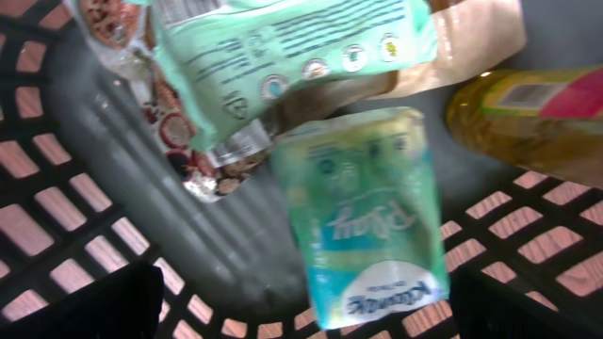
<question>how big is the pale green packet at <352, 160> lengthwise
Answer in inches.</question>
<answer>About 2.9 in, I think.</answer>
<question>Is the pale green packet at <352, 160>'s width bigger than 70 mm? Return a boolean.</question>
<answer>false</answer>
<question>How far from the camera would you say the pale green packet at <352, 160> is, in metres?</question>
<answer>I'd say 0.098 m.</answer>
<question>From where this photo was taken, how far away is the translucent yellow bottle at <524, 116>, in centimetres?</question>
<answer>Roughly 14.4 cm.</answer>
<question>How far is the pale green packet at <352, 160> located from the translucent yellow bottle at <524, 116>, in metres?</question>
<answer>Straight line: 0.103 m.</answer>
